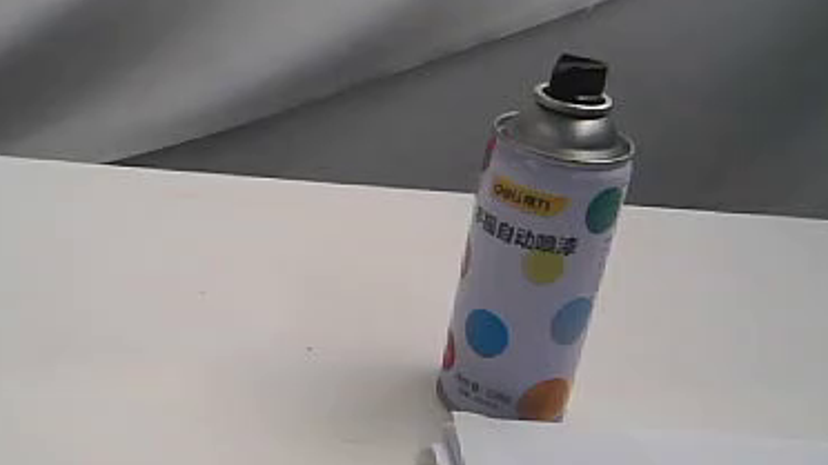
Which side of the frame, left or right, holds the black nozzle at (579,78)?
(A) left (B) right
(B) right
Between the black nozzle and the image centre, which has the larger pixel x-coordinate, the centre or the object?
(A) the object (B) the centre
(A) the object
